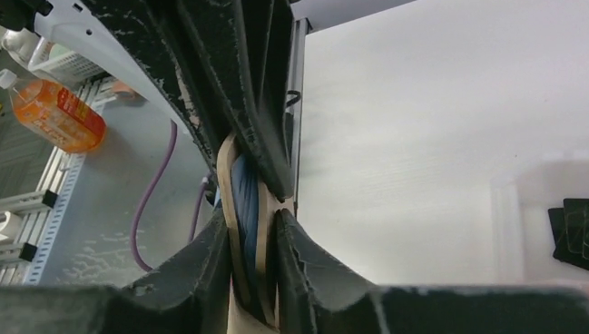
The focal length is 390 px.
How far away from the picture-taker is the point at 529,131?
0.45 metres

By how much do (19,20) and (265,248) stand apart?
35.5 centimetres

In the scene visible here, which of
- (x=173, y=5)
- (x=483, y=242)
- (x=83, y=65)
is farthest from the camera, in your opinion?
(x=83, y=65)

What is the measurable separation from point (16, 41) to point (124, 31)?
1517 mm

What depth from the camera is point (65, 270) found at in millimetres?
612

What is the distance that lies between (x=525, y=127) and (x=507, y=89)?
0.188ft

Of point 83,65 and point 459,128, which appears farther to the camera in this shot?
point 83,65

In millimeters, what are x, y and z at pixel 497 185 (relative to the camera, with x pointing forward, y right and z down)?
(396, 195, 18)

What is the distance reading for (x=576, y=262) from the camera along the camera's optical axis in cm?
36.6

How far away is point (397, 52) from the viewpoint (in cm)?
57.8

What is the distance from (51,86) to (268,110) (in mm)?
676

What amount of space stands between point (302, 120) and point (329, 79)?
0.08 m

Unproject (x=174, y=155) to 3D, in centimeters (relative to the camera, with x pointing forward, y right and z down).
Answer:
(65.2, -20.4, -1.9)

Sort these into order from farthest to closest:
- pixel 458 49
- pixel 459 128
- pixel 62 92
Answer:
1. pixel 62 92
2. pixel 458 49
3. pixel 459 128

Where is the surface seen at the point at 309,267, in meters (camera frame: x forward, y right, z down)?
(0.089, 0.003, 0.023)

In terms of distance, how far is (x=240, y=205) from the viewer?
124mm

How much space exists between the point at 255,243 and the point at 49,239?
0.70 metres

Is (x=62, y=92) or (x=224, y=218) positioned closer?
(x=224, y=218)

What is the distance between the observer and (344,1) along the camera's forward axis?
26.54 inches

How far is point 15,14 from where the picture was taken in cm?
32.8

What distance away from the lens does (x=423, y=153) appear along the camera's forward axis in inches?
18.98

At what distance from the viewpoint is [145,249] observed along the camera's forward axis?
1.868 feet

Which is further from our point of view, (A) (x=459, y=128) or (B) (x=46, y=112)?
(B) (x=46, y=112)
